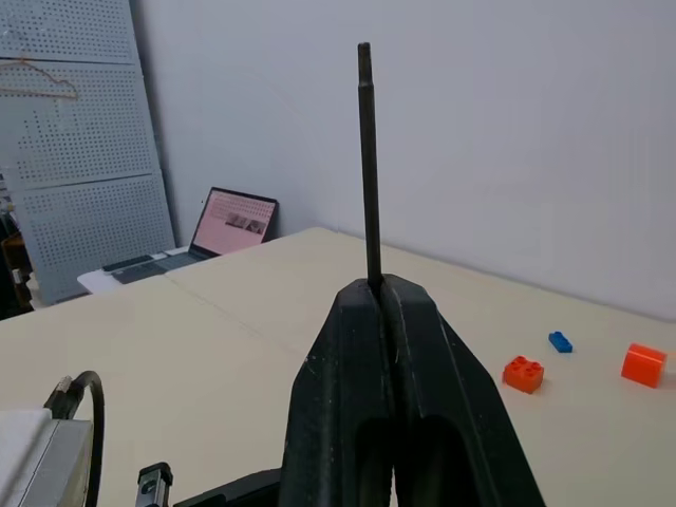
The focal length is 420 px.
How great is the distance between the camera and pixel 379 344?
7.0cm

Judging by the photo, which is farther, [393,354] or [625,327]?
[625,327]

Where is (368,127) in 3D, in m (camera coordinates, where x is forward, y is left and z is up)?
(0.089, -0.007, 0.027)

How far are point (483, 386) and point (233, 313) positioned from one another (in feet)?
1.93

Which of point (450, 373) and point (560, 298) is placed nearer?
point (450, 373)

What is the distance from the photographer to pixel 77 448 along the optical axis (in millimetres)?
125

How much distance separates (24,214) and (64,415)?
140.1 centimetres

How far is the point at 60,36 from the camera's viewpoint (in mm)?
1195

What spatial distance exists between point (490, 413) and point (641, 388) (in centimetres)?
49.2

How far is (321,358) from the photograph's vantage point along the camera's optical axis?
7.0cm

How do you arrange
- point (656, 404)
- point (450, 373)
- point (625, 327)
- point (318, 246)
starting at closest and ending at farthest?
point (450, 373)
point (656, 404)
point (625, 327)
point (318, 246)

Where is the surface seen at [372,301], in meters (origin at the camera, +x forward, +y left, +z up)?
(0.082, -0.008, -0.009)

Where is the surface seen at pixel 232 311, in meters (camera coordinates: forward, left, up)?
(0.630, 0.151, -0.086)

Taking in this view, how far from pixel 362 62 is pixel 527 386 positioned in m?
0.43

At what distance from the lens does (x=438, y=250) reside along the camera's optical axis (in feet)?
2.56

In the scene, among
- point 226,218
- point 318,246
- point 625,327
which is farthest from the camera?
point 226,218

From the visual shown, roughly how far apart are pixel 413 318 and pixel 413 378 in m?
0.01

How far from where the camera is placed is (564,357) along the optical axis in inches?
19.16

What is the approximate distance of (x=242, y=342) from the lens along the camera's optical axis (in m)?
0.54

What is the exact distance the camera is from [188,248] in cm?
127.3

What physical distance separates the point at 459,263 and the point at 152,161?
45.19 inches

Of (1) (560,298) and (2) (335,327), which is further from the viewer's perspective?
(1) (560,298)

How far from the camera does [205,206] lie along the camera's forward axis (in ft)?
4.13
